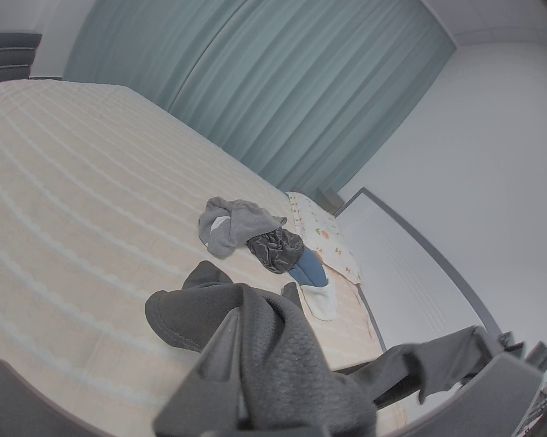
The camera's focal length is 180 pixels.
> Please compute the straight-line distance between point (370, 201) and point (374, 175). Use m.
0.316 m
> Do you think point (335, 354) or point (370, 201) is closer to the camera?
point (335, 354)
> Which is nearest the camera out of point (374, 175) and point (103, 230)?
point (103, 230)
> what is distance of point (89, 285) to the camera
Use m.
0.179 m
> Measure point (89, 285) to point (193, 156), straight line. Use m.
0.720 m
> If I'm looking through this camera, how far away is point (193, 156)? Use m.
0.772 m
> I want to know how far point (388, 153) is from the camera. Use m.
1.403 m
